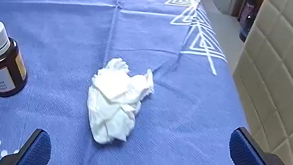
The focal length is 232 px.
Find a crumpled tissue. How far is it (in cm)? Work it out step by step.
Location: (118, 100)
Opposite edges: (88, 87), (137, 113)
Size in pixels = √((137 − 88)² + (113 − 87)²) = 55 px
Physical size ≈ 4.5 cm
Distance from the camera = focal length × physical size ÷ size in pixels = 232 × 4.5 ÷ 55 = 19.0 cm
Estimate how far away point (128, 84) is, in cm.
19.4
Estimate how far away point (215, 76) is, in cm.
25.6
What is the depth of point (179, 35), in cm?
30.2
